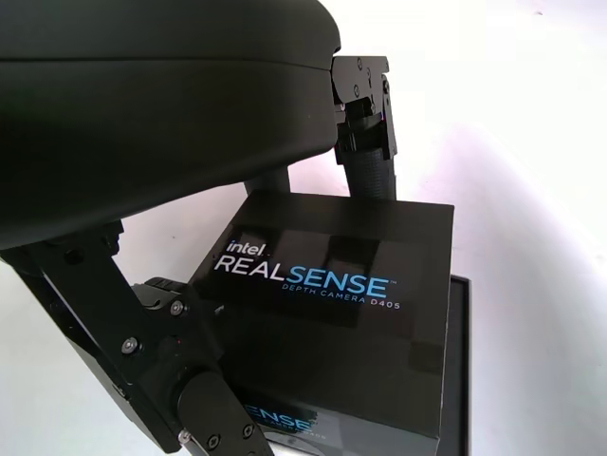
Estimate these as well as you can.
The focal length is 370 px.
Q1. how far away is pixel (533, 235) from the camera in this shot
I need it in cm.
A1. Looking through the camera, pixel (533, 235) is about 23.4 cm away.

